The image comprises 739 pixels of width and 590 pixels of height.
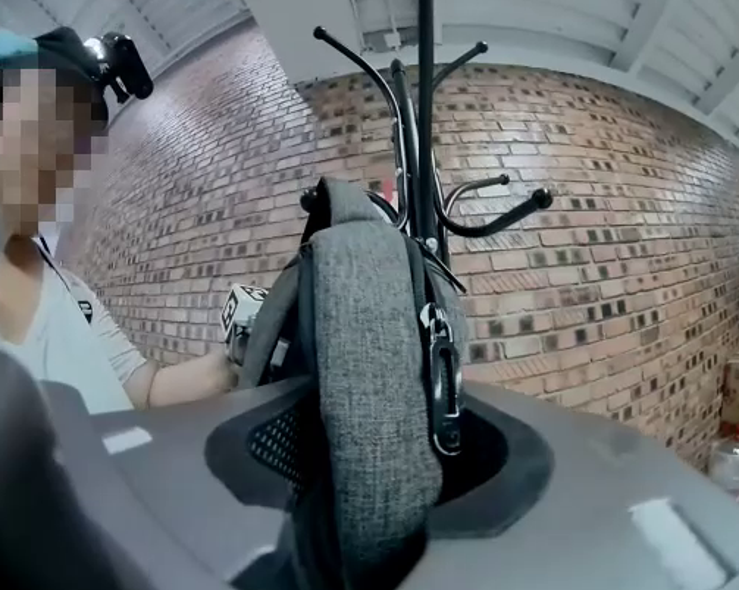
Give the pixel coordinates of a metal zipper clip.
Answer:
(441, 379)

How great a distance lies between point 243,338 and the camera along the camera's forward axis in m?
0.284

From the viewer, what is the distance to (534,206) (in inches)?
6.66

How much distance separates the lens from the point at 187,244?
0.852 metres

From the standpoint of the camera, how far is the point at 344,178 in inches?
28.60

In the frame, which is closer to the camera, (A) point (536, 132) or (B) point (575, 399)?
(B) point (575, 399)

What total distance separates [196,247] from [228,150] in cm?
52.8

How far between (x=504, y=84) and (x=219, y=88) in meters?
1.921

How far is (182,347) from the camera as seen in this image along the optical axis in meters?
0.785

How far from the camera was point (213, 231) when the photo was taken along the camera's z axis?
0.823 meters

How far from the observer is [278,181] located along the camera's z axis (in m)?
0.786

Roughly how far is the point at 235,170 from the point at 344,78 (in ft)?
2.374

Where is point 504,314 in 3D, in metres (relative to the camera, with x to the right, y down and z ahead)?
(0.377, 0.063, 0.564)

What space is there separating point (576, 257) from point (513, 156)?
0.417m

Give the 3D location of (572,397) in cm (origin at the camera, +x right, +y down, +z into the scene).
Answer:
(58.7, 32.2, 49.0)

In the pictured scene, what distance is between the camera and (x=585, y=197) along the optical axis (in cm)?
53.7

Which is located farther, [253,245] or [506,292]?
[253,245]

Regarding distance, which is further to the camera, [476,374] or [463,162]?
[463,162]
